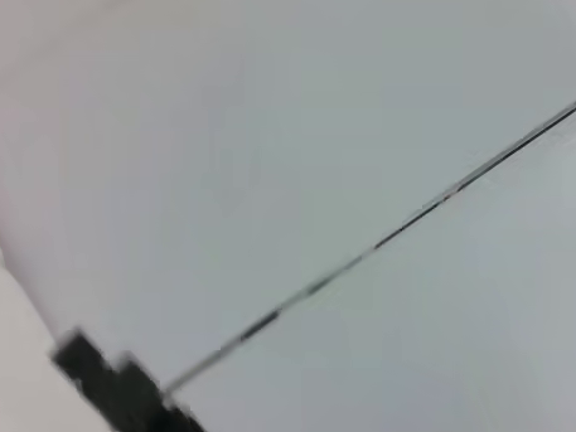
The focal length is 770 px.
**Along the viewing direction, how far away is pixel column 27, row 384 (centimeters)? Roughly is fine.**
62 cm

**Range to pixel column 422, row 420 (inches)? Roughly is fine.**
29 in

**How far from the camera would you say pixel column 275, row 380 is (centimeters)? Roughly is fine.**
75 cm

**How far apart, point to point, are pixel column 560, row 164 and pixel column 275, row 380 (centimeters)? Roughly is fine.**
35 cm

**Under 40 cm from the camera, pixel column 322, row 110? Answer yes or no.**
no

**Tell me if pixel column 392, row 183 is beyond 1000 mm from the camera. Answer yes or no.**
no

